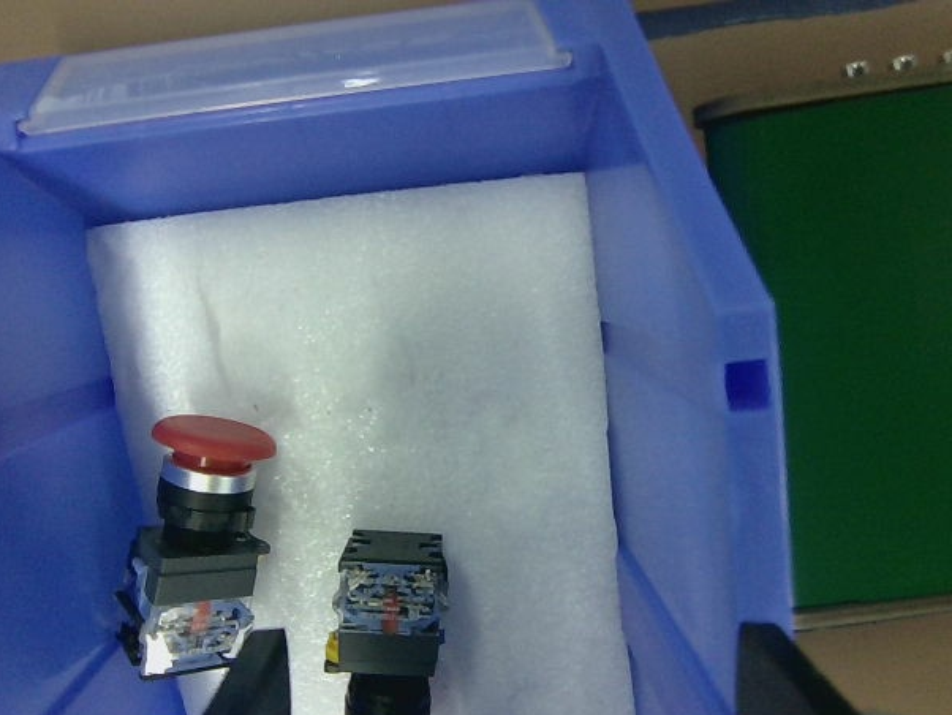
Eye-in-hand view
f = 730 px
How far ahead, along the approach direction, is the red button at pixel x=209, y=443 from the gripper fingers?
6.1 centimeters
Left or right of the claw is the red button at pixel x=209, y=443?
Left
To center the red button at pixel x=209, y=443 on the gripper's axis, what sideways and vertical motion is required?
Left 8.5 centimeters; up 3.2 centimeters
